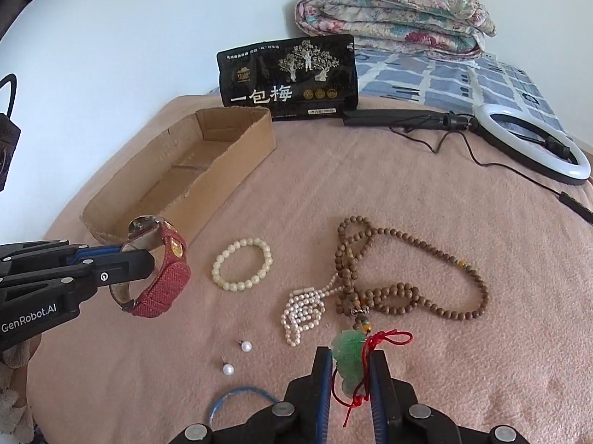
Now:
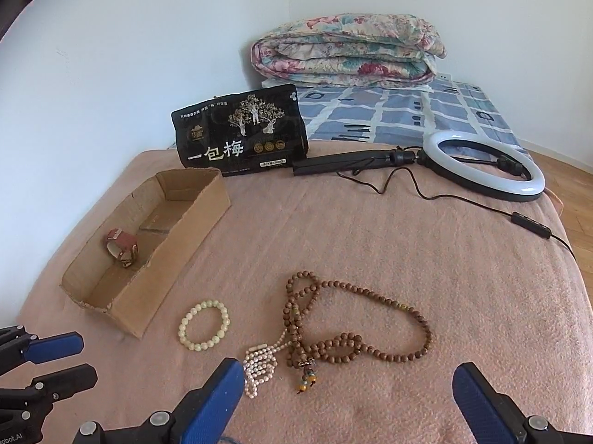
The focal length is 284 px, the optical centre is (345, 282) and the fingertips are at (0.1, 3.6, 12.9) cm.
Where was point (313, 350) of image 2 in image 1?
[368, 298]
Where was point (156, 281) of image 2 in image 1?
[190, 215]
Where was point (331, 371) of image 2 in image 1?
[385, 323]
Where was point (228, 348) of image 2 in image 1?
[269, 289]
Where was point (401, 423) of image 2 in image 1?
[454, 386]
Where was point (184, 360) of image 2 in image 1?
[216, 301]
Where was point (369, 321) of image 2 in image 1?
[425, 274]
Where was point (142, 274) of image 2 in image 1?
[176, 205]
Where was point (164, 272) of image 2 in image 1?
[200, 207]
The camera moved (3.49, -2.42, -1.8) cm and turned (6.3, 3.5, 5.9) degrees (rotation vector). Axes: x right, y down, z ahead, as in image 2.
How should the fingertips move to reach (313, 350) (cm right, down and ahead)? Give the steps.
Same point in image 1: (368, 298)
Lens distortion: small
With the camera's turn undone = (368, 298) rotated by (-6.3, -3.5, -5.9) degrees = (354, 328)
Parallax in x = 354 - 313 = 41 px
Pixels from centre = 354 - 345 = 9 px
Depth = (focal length * move right - pixels from centre * move ahead) / parallax = (284 * 3.49 - 9 * (-1.8)) / 41 = (991.16 - (-16.2)) / 41 = 1007.36 / 41 = 24.6 cm
Right of the camera: about -2.8 cm
Down from the camera: about 6.1 cm
From the fingertips = (right, down, depth) - fingertips = (-2.8, 6.1, 24.6) - (0.1, 3.6, 12.9) = (-2.9, 2.5, 11.7) cm
Between the fingers? no
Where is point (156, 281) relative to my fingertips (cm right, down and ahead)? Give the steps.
Same point in image 1: (190, 215)
Lens distortion: too large to triangulate
Depth: about 27.1 cm
Right of the camera: about -21.6 cm
Down from the camera: about -0.1 cm
From the fingertips = (right, down, depth) - fingertips = (-21.6, -0.1, 27.1) - (0.1, 3.6, 12.9) = (-21.7, -3.7, 14.2) cm
Between the fingers? no
